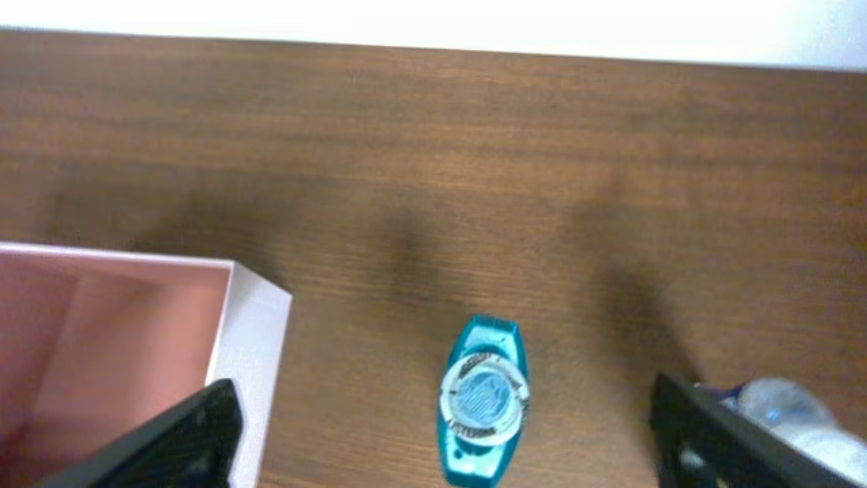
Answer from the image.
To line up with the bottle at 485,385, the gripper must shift right.
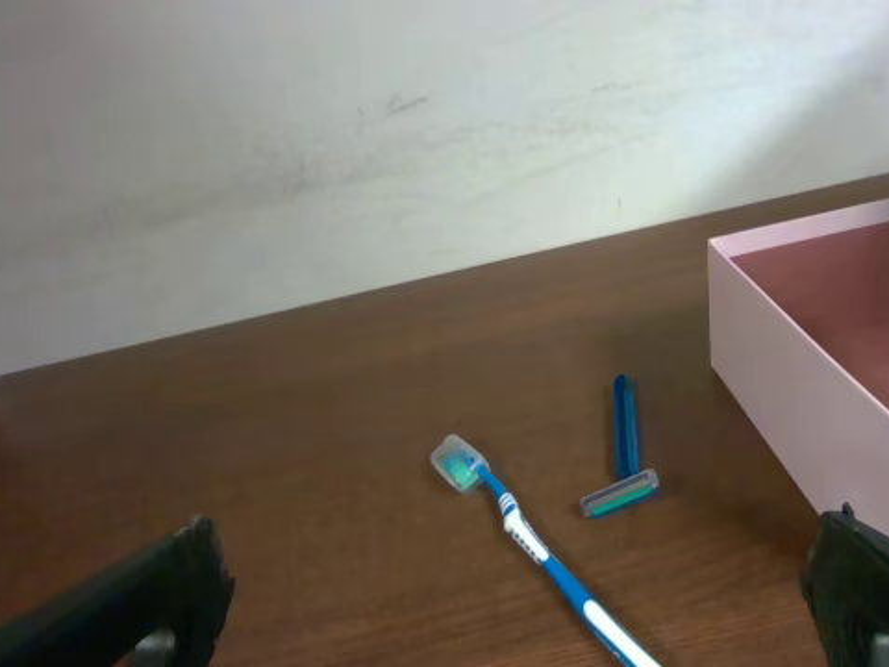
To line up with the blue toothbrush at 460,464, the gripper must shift left.
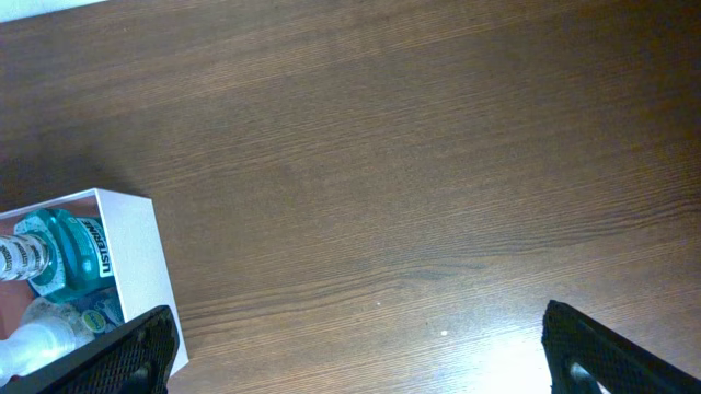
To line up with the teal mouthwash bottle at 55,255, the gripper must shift left.
